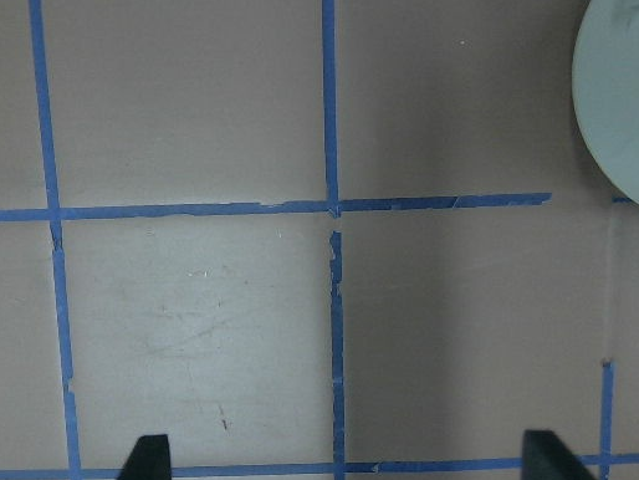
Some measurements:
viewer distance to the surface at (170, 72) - 18.5 inches
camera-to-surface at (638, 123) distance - 15.6 inches
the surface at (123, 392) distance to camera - 19.9 inches
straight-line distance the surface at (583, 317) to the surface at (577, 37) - 9.3 inches
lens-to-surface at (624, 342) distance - 20.4 inches
